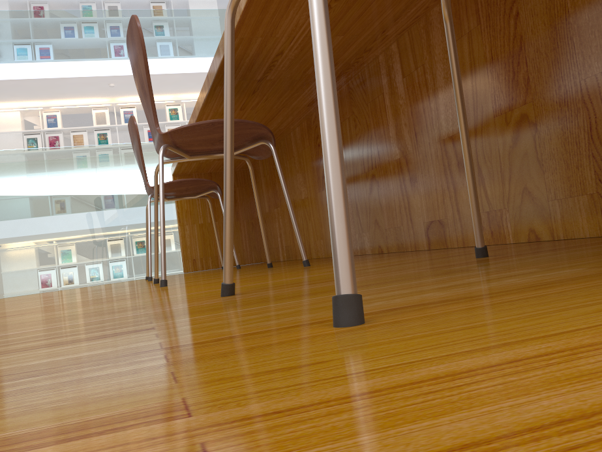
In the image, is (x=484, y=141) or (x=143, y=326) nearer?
(x=143, y=326)

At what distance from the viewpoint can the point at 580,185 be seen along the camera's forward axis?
0.97 m

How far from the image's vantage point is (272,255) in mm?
3115

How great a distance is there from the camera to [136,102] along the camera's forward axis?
9005mm

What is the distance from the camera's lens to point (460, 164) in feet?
4.28

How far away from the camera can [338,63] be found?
1.65 m

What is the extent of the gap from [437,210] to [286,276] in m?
0.56

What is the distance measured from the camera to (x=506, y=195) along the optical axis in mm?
1164

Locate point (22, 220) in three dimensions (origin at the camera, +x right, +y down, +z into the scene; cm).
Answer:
(-146, -3, 302)

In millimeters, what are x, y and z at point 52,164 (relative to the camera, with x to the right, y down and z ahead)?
(-1335, -329, 3100)

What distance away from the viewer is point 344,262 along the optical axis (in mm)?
317

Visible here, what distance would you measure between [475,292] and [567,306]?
11 cm

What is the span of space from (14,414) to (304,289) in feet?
1.45

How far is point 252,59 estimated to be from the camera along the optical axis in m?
1.51

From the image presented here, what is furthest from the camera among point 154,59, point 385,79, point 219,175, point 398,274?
point 154,59

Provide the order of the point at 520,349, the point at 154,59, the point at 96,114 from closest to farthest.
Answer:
1. the point at 520,349
2. the point at 154,59
3. the point at 96,114

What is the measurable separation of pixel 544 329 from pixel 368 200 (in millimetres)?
1594

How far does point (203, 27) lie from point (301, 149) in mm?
6707

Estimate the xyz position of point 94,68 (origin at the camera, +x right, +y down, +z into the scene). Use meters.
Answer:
(-2.81, -2.14, 7.85)

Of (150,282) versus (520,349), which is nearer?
(520,349)

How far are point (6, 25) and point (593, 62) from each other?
27.6 ft

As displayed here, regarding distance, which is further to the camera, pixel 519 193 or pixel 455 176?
pixel 455 176

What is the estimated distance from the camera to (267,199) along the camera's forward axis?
3086 millimetres
